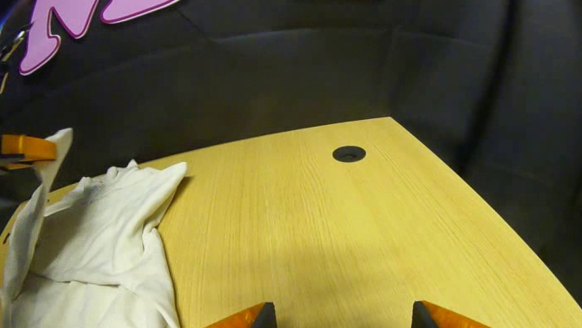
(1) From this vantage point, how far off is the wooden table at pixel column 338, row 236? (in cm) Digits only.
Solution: 27.6
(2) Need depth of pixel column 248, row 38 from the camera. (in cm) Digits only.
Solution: 40.1
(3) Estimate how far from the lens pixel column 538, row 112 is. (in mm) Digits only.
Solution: 356
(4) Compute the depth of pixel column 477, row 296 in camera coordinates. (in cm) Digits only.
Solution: 16.9
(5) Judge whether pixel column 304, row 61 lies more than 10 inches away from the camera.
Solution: Yes.
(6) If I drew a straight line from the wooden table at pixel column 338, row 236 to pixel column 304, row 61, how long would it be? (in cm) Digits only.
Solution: 34.5
